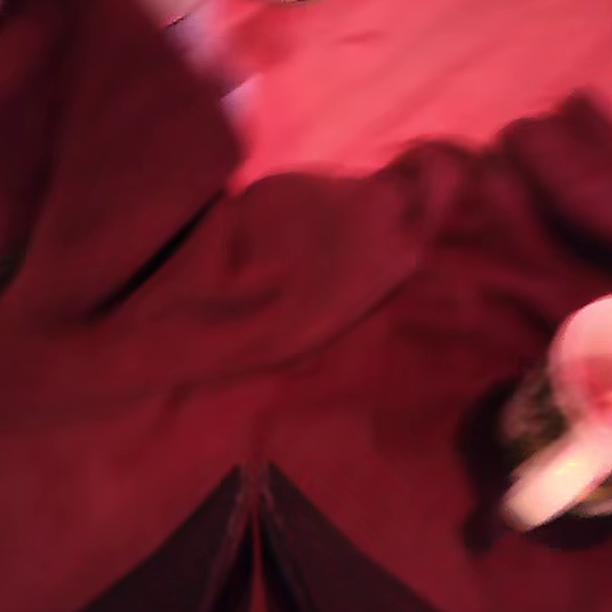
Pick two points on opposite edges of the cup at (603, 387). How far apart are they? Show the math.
True span ≈ 9.6 cm
Opposite edges: (603, 297), (603, 515)
Span in pixels = 515 - 297 = 218 px
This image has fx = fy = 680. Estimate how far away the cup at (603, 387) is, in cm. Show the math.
Distance = focal length · true span / span in pixels = 680 · 9.6 / 218 = 29.9 cm
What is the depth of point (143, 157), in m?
0.31
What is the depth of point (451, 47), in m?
0.49
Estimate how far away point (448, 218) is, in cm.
39.2
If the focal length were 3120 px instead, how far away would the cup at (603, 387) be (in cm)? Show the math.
Distance = focal length · true span / span in pixels = 3120 · 9.6 / 218 = 137.4 cm
